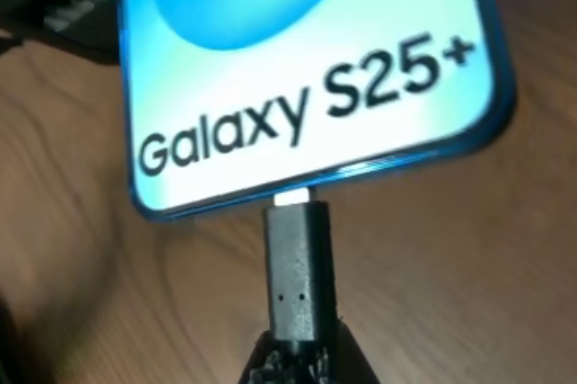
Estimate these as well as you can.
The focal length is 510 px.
### Find the distance between the charger plug and the camera.
86 millimeters

### Tell me how long the charger plug is, end to end.
25 millimeters

### Does a 23 millimeters opening suffice to grasp the charger plug across its width? Yes or no?
yes

